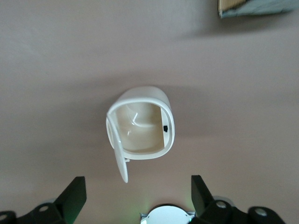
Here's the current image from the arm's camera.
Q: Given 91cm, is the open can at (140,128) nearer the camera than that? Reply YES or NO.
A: YES
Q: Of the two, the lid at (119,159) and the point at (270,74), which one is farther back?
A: point at (270,74)
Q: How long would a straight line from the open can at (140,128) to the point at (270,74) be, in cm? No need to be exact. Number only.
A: 35
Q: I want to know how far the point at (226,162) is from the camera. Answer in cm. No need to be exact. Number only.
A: 53
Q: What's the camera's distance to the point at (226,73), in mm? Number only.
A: 434
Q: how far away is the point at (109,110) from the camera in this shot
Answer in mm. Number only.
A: 342
